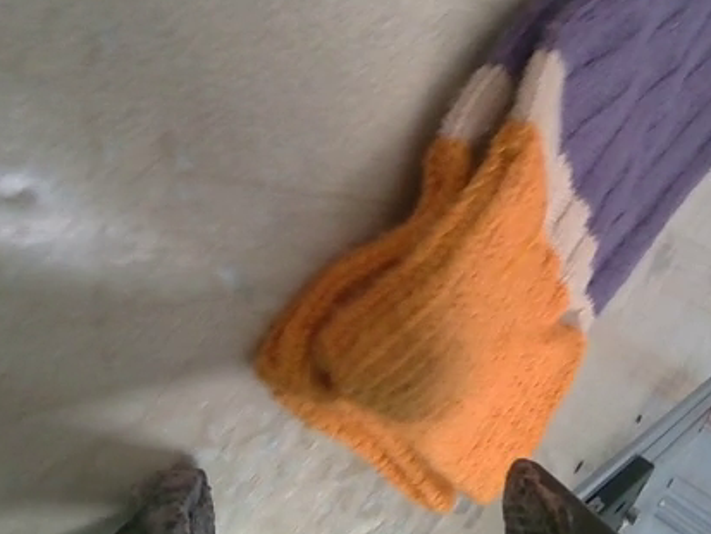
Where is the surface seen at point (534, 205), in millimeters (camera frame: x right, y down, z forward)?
(26, -9, 97)

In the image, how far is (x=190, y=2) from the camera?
0.061 m

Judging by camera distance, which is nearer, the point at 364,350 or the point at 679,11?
the point at 364,350

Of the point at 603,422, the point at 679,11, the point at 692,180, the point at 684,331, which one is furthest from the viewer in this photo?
the point at 684,331

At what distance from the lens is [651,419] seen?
360 mm

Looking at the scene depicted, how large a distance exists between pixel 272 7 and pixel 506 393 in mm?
86

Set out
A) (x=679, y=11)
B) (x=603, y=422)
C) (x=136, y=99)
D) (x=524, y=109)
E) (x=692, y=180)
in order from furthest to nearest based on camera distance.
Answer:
(x=603, y=422) → (x=692, y=180) → (x=679, y=11) → (x=524, y=109) → (x=136, y=99)

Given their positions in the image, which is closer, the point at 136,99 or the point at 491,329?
the point at 136,99

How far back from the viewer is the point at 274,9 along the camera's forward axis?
68 millimetres

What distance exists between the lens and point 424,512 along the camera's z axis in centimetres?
17.2

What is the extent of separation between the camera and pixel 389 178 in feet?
0.311

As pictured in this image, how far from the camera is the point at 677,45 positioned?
4.86 inches

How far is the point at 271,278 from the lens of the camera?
87mm

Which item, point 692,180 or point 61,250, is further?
point 692,180

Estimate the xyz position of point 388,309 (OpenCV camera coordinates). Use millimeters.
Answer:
(4, 6, 91)

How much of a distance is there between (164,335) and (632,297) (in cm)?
17.6

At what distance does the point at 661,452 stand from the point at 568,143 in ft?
1.304

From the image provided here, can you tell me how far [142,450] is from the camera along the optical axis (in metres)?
0.085

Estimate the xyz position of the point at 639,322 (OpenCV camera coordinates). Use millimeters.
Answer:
(101, 20, 239)

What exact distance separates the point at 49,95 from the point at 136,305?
2.6 centimetres

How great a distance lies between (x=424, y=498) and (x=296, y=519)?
0.092 feet

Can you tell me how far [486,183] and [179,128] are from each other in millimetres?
43

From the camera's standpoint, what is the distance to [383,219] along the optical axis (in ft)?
0.322
